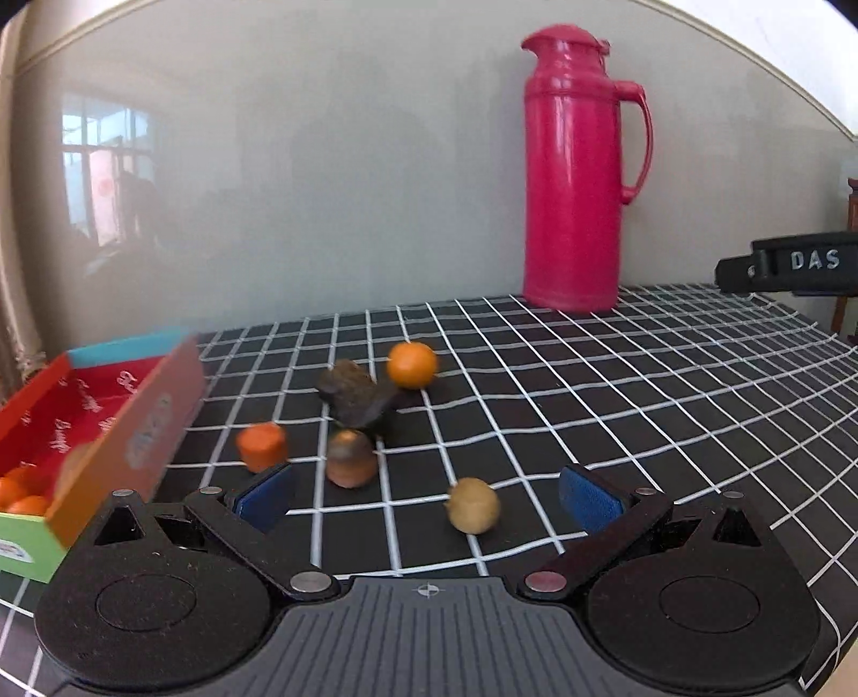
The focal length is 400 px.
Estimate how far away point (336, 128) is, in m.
0.444
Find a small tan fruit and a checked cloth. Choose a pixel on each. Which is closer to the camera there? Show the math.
Small tan fruit: pixel (473, 506), depth ≈ 18.3 cm
Checked cloth: pixel (617, 407), depth ≈ 28.8 cm
Comparison: 18.3 < 28.8
Answer: small tan fruit
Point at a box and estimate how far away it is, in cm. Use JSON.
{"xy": [134, 423], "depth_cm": 20.1}
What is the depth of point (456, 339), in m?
0.419
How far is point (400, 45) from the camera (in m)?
0.406
